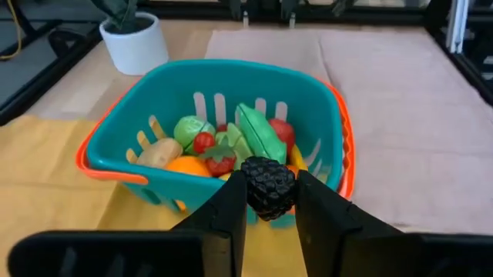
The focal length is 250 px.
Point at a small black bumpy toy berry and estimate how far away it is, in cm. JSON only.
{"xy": [269, 185], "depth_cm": 10.4}
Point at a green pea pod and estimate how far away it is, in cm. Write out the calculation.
Pixel: (258, 131)
Edges: (248, 143), (271, 126)
Apparent size = √((271 - 248)² + (143 - 126)²) = 29 px
Real size ≈ 3.1 cm
Depth = focal length × real size / apparent size = 250 × 3.1 / 29 = 26.7 cm
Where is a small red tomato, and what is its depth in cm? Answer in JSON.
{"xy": [205, 142], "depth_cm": 27.8}
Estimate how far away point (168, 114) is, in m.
0.320
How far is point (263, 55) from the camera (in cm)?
48.8
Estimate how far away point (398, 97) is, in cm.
39.6
